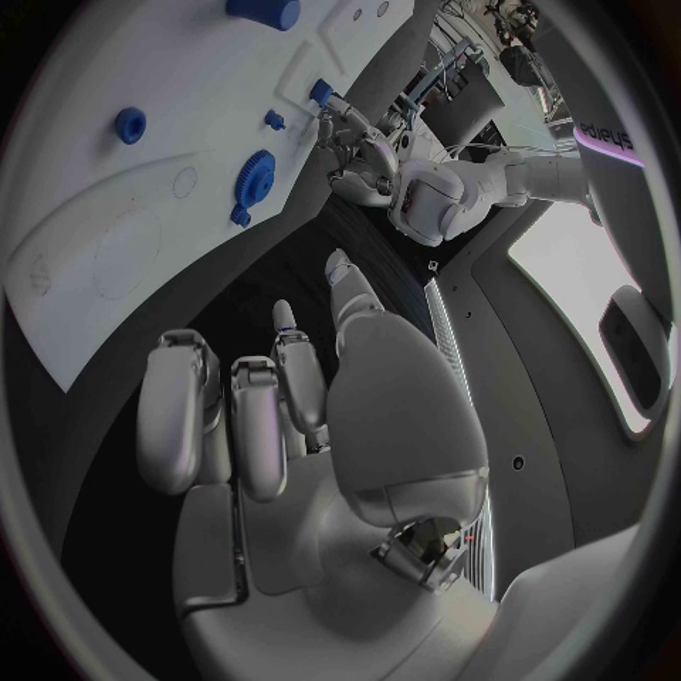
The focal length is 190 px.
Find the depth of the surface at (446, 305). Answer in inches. 94 in
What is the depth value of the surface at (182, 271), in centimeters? 18 cm
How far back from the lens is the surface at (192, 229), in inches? 6 in
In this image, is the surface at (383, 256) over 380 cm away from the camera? nope
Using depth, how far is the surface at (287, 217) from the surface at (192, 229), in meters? 0.33 m
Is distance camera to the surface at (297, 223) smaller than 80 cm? yep
